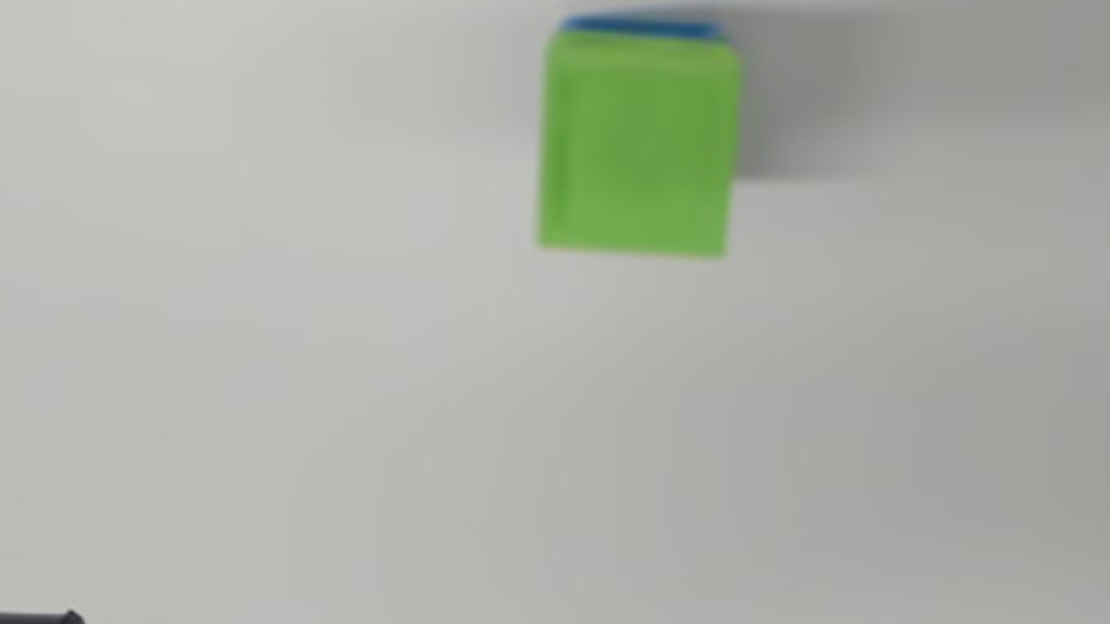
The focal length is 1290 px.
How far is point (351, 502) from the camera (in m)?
0.502
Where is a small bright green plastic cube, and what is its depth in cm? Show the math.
Location: (640, 106)
Edges: (545, 137), (734, 149)
Size in the image = √((734 − 545)² + (149 − 137)²) = 189 px
Physical size ≈ 5.2 cm
Distance from the camera = focal length × physical size ÷ size in the image = 1290 × 5.2 ÷ 189 = 35.5 cm
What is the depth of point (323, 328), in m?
0.482
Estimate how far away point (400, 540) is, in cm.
50.7
